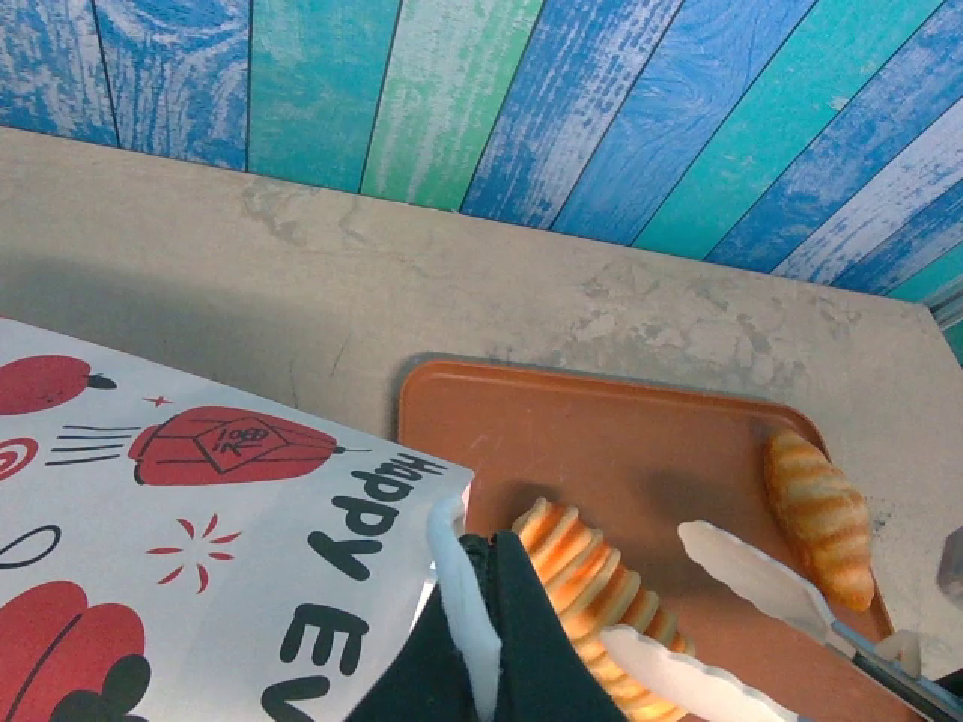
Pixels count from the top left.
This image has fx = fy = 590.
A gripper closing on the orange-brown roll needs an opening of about 2.6 inches.
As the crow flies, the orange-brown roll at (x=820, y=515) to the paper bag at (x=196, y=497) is 17.2 inches.
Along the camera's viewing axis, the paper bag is 6.3 inches out.
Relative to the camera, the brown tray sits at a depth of 18.1 inches.
